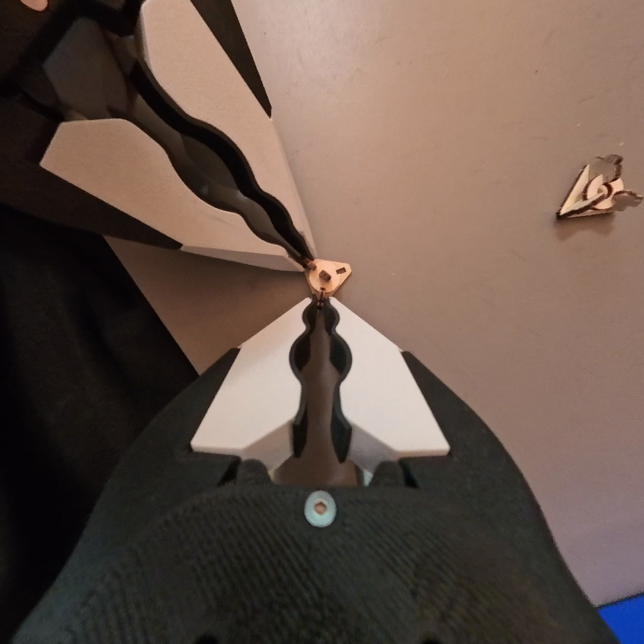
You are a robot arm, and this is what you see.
Along the viewing axis, point (641, 554) lies beyond point (633, 185) by 4.3 centimeters.
Along the camera's viewing axis, point (483, 403) is 17.4 centimeters out.
Weighing point (32, 28) against point (260, 208) for camera distance, the nearer is point (32, 28).
